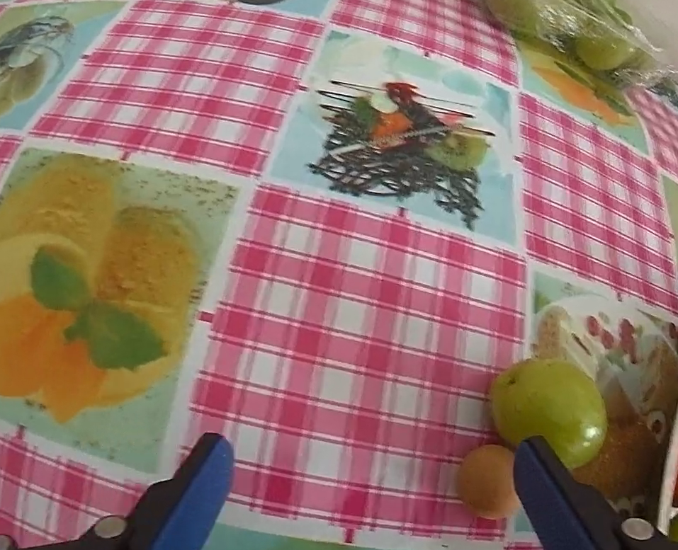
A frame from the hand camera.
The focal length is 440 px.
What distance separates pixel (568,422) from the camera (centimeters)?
12.8 centimeters
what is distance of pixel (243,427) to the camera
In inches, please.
5.5 inches
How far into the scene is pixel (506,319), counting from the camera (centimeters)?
17.7 centimeters
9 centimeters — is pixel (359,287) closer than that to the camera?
no
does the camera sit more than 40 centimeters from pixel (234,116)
no
